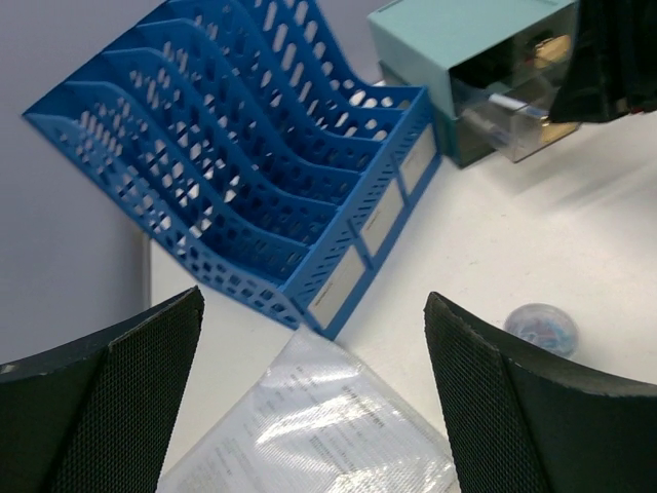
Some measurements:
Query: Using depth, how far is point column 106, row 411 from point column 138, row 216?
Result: 42.5cm
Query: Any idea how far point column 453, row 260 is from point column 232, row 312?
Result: Around 29.7cm.
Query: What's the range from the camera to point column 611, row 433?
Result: Around 5.1cm.
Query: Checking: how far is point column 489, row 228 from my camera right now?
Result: About 48.6cm.
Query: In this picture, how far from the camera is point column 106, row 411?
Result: 8.6cm or so.
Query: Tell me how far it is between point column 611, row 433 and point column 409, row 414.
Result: Straight line: 36.5cm.
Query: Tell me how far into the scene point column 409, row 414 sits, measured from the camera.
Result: 38.7cm from the camera.
